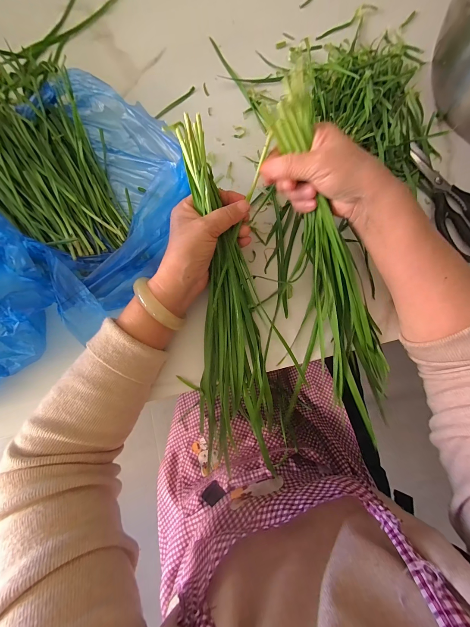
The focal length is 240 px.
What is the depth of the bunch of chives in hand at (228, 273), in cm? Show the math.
Edges: (198, 114), (229, 468)
Real size ≈ 40.7 cm
Size in pixels = sqrt((229 - 198)^2 + (468 - 114)^2) = 355 px
Distance = focal length * real size / size in pixels = 240 * 40.7 / 355 = 27.5 cm
